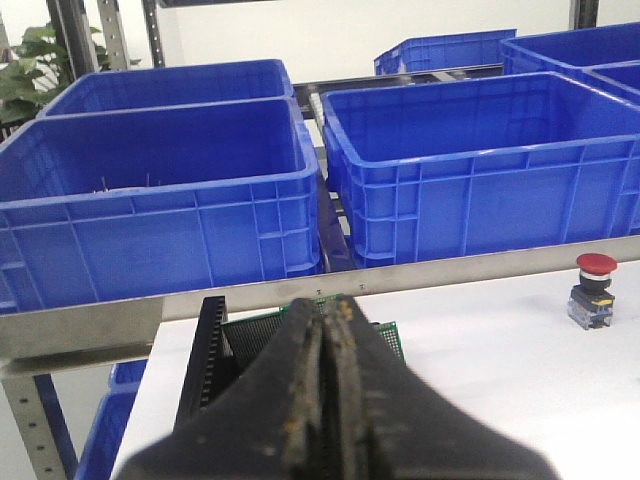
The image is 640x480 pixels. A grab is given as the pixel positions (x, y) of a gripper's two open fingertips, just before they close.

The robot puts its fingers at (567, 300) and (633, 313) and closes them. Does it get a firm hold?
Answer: No

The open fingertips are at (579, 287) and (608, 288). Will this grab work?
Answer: No

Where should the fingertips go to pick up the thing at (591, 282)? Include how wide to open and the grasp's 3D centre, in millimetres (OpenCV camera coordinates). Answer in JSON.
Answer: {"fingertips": [[563, 280], [624, 291]], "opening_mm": 58, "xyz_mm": [296, 74, 536]}

